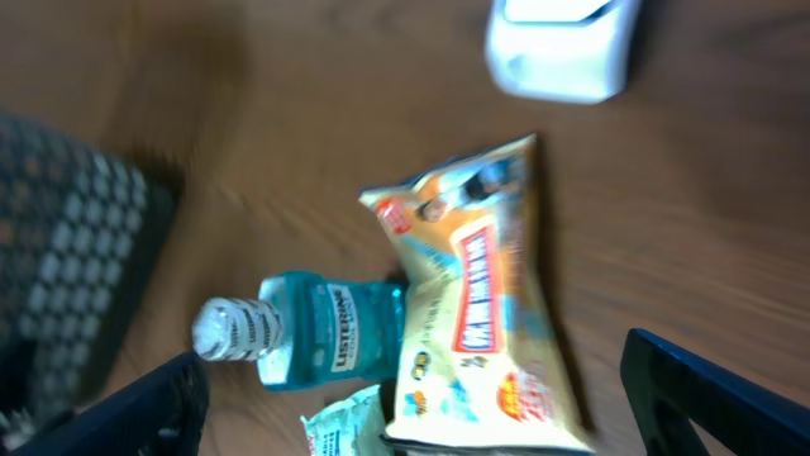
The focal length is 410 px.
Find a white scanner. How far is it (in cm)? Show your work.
Position in the image: (558, 39)
Edge pixels: (486, 51), (628, 51)
Span in the image = 628 - 486 = 142 px
Real span ≈ 9.3 cm
Depth = focal length · real span / span in the image = 410 · 9.3 / 142 = 26.9 cm
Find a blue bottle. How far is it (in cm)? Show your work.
Position in the image: (338, 343)
Edge pixels: (329, 380), (332, 281)
Span in the image = √((332 - 329)² + (380 - 281)²) = 99 px
Real span ≈ 6.3 cm
Depth = focal length · real span / span in the image = 410 · 6.3 / 99 = 26.1 cm
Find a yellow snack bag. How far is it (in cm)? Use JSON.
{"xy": [485, 397], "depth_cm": 25.2}
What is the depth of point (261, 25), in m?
0.551
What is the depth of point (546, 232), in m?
0.305
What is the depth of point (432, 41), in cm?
39.8
